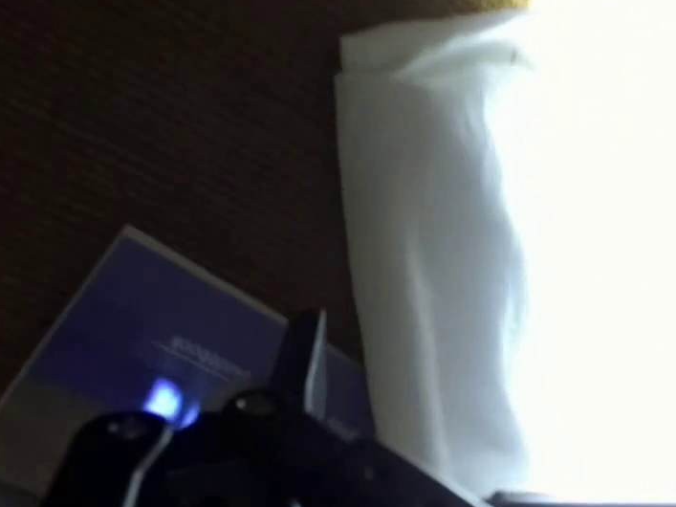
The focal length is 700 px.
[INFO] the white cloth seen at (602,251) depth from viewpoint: 237 mm
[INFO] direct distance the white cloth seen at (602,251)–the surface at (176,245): 143 mm
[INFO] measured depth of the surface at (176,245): 231 mm
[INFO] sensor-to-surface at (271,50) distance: 223 mm
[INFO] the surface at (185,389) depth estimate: 242 mm
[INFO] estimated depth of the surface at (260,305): 241 mm
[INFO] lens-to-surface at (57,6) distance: 210 mm
